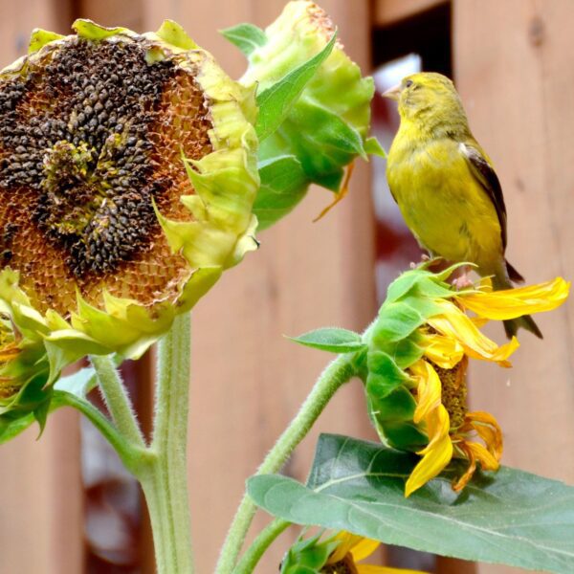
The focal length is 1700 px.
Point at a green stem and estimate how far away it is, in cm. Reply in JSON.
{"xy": [285, 452], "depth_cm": 69.4}
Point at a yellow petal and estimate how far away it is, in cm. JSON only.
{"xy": [517, 299], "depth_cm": 70.4}
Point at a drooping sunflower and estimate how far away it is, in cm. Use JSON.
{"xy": [440, 365], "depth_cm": 67.9}
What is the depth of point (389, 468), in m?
0.700
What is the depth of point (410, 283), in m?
0.695
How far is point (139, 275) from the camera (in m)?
0.633
